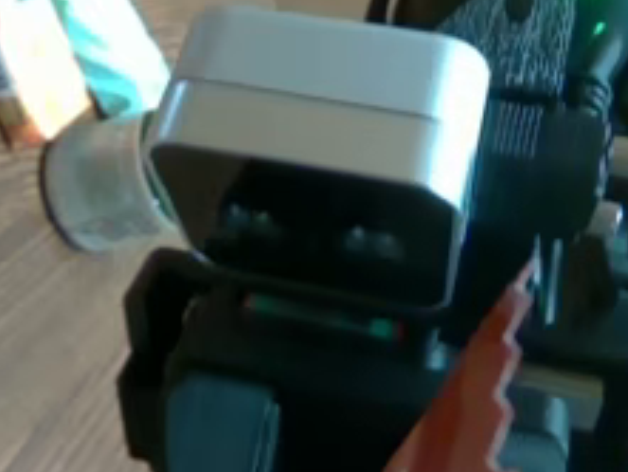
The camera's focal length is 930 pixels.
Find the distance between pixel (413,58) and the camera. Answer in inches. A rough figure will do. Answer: 5
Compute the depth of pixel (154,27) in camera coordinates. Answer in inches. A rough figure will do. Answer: 26
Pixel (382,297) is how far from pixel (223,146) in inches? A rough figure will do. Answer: 2
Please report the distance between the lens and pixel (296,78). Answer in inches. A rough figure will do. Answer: 5
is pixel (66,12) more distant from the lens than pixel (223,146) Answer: yes
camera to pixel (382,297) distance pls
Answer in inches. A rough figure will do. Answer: 6
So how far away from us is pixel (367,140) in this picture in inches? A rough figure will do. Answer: 5
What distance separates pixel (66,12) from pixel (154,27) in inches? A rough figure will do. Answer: 7
